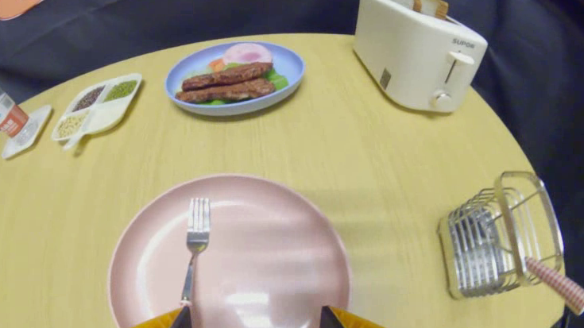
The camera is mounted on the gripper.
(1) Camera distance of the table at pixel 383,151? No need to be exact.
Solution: about 11 inches
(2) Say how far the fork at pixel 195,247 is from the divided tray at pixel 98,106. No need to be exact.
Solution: about 13 inches
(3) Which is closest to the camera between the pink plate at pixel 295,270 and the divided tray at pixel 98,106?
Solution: the pink plate
